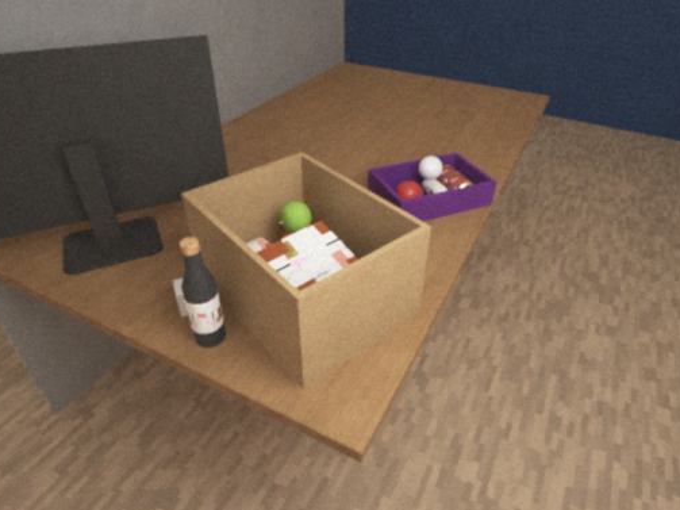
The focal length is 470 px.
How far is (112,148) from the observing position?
1048mm

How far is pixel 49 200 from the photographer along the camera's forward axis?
3.461 feet

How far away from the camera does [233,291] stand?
941 mm

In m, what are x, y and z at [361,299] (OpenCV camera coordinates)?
(0.038, 0.078, 0.828)

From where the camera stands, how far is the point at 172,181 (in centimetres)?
115.0

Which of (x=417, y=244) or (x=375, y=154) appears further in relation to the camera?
(x=375, y=154)

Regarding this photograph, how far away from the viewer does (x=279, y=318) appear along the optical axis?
2.637ft

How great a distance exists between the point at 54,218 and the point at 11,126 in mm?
221

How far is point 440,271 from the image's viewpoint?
1.106 meters

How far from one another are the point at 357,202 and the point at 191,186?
1.479 ft

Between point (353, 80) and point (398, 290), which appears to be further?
point (353, 80)

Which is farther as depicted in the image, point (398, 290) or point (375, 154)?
point (375, 154)

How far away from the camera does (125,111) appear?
1015 millimetres

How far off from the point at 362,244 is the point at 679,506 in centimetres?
115.5

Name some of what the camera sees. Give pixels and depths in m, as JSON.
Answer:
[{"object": "monitor", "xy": [66, 144], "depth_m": 0.994}, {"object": "bottle", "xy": [200, 296], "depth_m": 0.844}]

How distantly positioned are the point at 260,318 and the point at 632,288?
177.7 centimetres

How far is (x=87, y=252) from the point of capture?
3.755 ft

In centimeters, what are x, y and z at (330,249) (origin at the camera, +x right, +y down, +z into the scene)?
(-1.9, -1.1, 97.6)
